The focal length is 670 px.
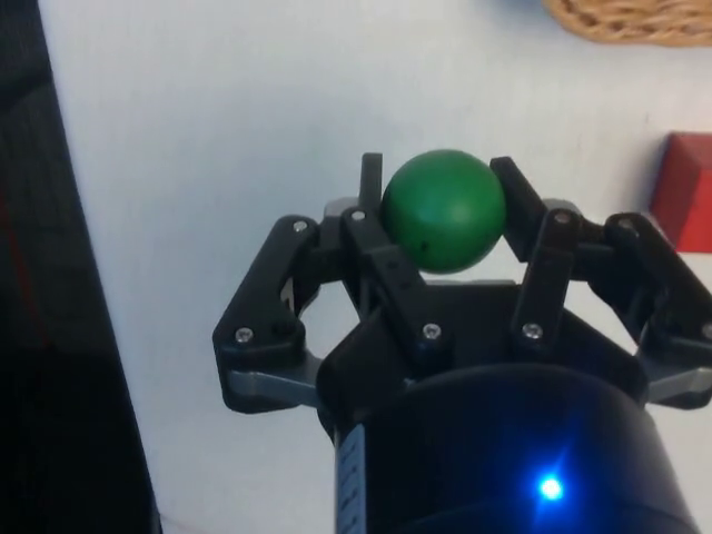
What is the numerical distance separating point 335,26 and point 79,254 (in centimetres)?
120.7

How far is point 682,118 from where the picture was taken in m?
0.369

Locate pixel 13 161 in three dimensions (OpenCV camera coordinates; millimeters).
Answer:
(-663, -226, 1315)

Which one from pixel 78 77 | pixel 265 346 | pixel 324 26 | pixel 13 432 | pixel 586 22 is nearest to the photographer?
pixel 265 346

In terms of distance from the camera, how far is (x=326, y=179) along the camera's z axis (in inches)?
15.85

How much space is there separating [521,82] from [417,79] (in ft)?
0.181

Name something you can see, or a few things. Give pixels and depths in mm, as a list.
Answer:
- red cube (682,190): 356 mm
- green ball (443,209): 194 mm

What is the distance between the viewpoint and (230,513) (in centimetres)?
58.2

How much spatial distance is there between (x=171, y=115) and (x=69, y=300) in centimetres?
122.2

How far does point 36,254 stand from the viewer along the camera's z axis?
1.423 m

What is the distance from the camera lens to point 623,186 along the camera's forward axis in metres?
0.392

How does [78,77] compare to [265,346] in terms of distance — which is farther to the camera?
[78,77]

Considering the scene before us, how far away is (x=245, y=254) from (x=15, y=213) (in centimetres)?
112.8

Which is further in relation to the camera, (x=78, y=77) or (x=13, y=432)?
(x=13, y=432)

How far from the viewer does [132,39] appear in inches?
14.42

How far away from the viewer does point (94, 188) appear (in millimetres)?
419

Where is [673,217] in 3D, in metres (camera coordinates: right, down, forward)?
(0.168, -0.033, 0.364)

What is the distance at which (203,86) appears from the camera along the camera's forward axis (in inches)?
14.86
